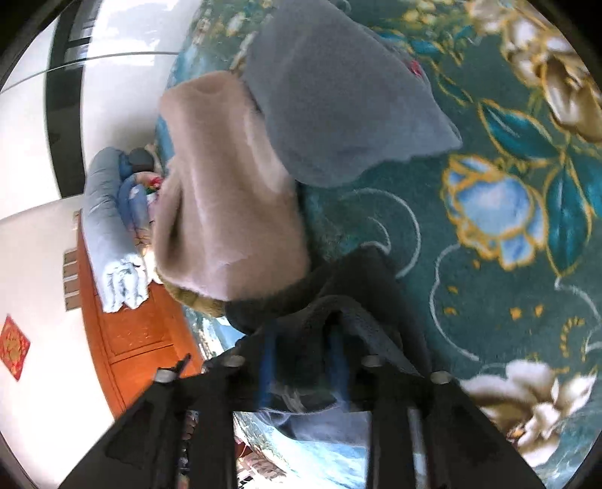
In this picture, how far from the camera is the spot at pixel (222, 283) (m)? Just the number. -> 0.253
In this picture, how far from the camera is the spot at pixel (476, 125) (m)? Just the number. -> 0.103
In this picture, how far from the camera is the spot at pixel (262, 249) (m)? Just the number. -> 0.247
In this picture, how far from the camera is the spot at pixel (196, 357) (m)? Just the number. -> 1.028
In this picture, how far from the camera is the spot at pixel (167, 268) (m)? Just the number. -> 0.311
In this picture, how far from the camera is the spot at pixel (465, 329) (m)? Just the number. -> 0.138
